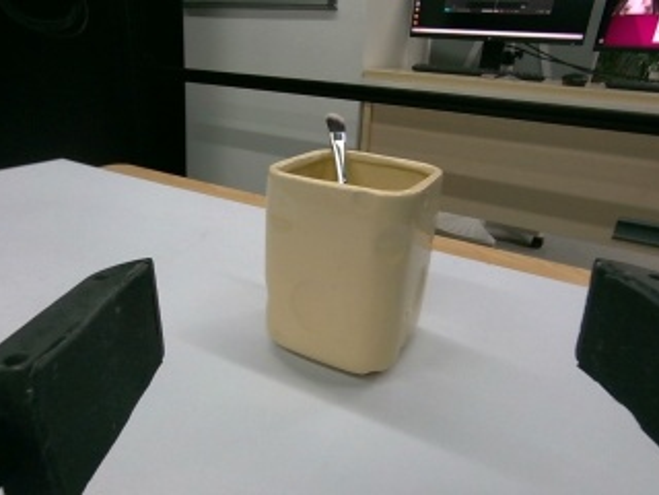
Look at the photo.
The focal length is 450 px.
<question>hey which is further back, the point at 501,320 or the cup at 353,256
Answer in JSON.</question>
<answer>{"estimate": "point at 501,320"}</answer>
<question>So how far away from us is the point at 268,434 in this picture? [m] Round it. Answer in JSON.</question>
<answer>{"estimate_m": 0.21}</answer>
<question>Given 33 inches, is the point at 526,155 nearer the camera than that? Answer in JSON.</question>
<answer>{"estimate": false}</answer>
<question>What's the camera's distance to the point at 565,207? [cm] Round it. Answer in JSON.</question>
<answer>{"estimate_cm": 129}</answer>
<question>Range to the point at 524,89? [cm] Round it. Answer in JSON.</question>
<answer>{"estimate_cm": 119}</answer>
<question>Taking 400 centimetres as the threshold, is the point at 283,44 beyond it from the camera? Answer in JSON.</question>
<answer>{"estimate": false}</answer>
